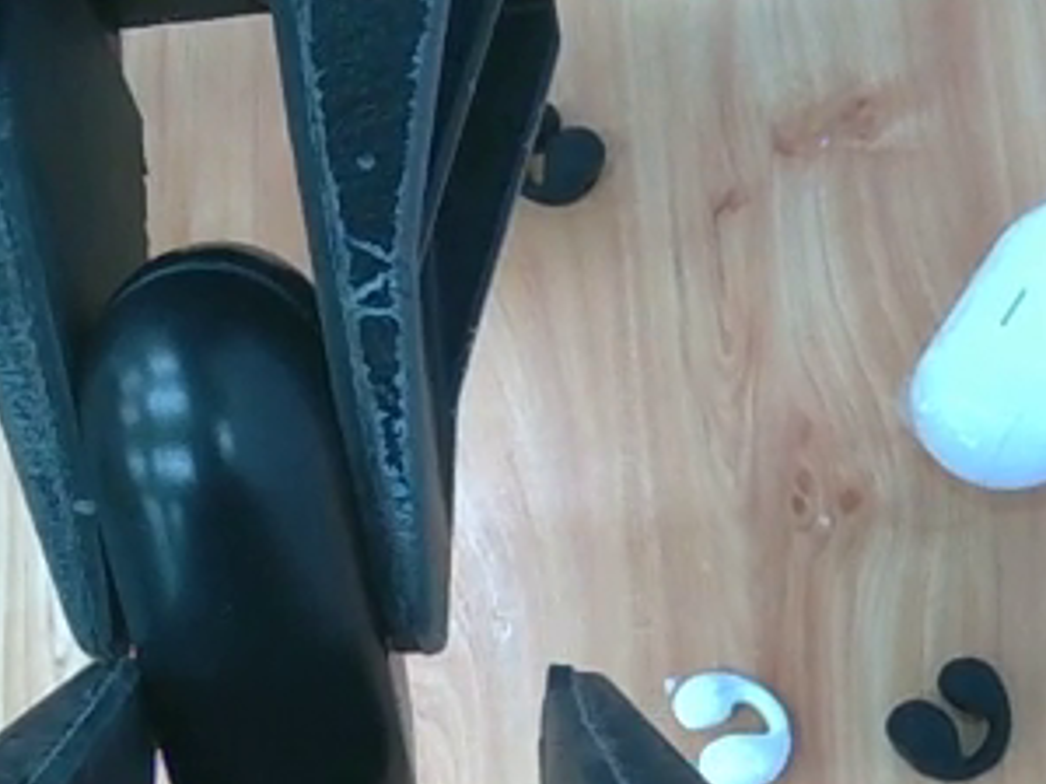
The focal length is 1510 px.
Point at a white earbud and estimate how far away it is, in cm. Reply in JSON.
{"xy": [753, 747], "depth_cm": 33.0}
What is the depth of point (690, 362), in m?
0.359
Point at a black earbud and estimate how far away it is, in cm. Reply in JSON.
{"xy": [928, 743], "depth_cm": 31.9}
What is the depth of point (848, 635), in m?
0.336
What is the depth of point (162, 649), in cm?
13.6
